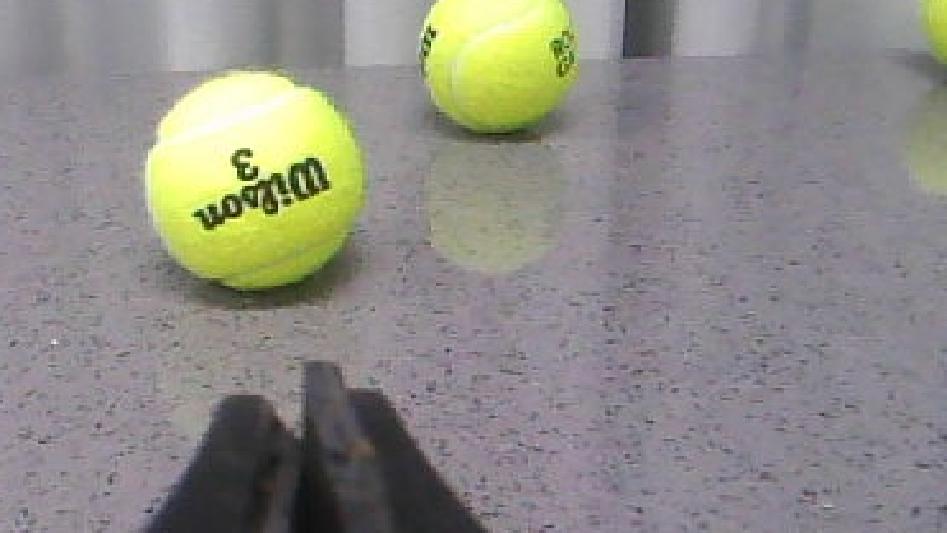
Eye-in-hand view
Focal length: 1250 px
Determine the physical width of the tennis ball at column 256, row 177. Around 6.6 cm.
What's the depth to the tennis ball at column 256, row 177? Around 36.4 cm.
